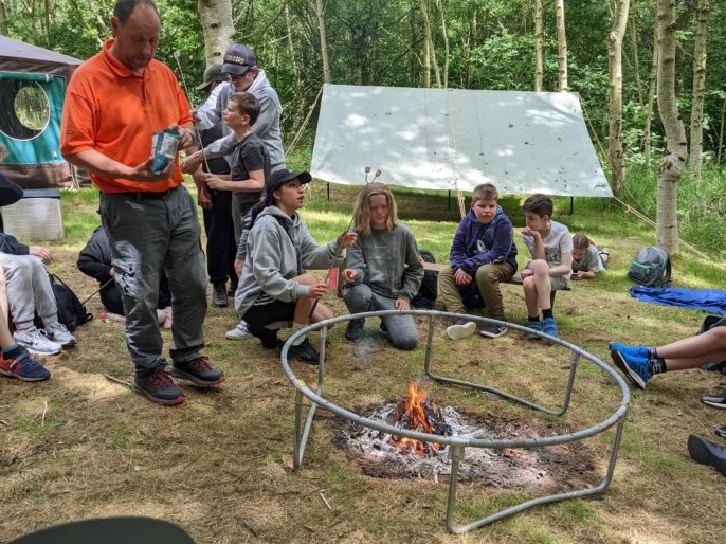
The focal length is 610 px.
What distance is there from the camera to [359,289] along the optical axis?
4334 mm

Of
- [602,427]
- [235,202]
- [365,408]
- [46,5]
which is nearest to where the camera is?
[602,427]

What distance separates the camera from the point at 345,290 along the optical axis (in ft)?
14.4

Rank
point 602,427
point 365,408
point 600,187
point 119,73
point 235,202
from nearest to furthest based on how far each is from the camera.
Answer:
point 602,427, point 119,73, point 365,408, point 235,202, point 600,187

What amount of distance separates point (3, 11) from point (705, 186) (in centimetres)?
1674

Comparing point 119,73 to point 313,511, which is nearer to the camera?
point 313,511

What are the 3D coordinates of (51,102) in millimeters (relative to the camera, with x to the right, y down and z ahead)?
(-4531, -2471, 8949)

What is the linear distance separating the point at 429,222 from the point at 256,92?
5026 millimetres

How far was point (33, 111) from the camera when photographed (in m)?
9.02

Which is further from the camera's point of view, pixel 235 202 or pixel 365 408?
pixel 235 202

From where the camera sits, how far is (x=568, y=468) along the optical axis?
280cm

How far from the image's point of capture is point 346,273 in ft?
13.8

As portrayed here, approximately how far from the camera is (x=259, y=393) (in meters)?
3.42

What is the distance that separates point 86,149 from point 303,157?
41.0 feet

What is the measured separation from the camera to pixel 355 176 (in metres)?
8.56

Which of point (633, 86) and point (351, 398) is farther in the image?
point (633, 86)

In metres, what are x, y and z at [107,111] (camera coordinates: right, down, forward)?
(-1.16, -0.73, 2.80)

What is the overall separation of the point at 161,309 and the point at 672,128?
541cm

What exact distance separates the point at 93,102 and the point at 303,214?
20.3 feet

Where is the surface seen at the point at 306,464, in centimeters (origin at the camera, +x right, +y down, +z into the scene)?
(-25, 85, 271)

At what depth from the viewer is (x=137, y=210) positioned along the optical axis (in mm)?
2891

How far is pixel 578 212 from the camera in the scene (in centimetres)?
997

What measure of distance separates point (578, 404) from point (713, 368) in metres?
1.15
